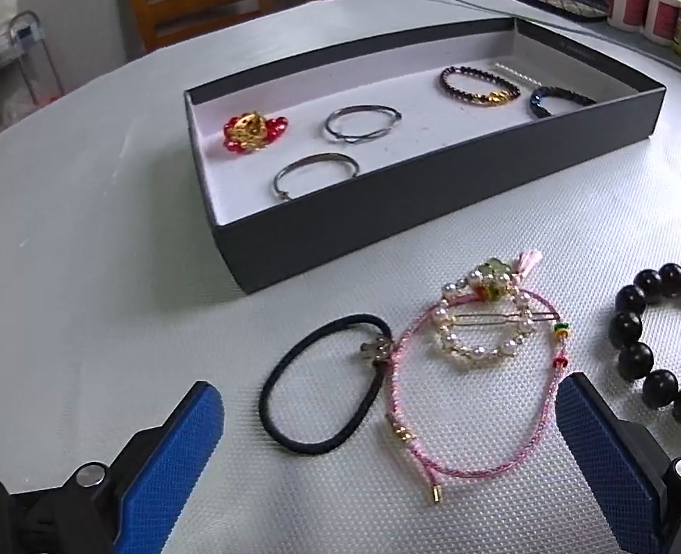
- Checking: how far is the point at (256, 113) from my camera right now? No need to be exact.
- 28 cm from the camera.
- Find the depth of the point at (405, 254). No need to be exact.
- I'd say 19 cm.
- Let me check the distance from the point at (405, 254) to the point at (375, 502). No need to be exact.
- About 11 cm apart.
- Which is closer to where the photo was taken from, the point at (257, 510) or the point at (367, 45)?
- The point at (257, 510) is nearer.
